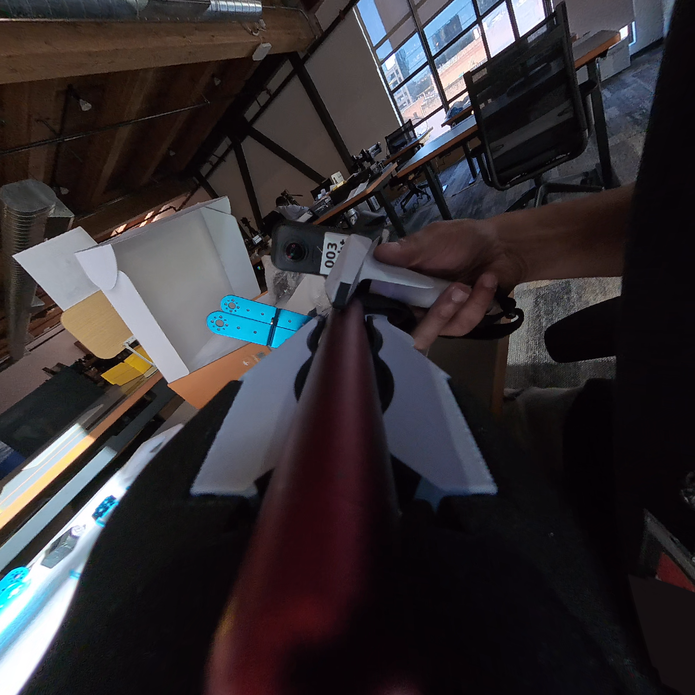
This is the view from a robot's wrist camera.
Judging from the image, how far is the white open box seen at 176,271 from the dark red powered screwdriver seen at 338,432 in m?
0.71m.
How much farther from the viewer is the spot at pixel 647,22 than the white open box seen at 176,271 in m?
2.97m.
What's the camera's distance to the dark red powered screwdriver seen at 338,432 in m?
0.06m.
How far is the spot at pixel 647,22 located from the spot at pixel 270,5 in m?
4.84m.
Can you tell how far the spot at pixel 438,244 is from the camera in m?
0.20m.
